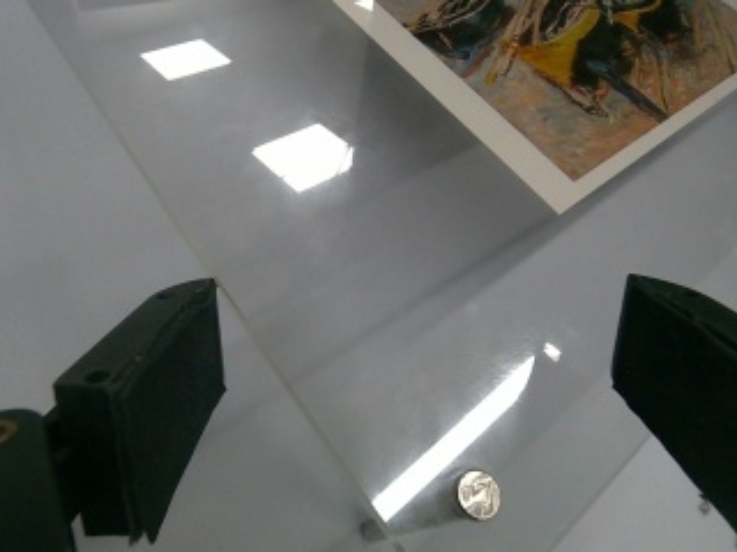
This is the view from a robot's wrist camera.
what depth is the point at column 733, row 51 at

19.2 cm.

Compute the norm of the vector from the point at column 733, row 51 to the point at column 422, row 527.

20.8 cm.

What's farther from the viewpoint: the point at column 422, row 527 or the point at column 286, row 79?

The point at column 286, row 79.

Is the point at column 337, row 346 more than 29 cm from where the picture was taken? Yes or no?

No.

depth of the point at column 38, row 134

13.8 cm.

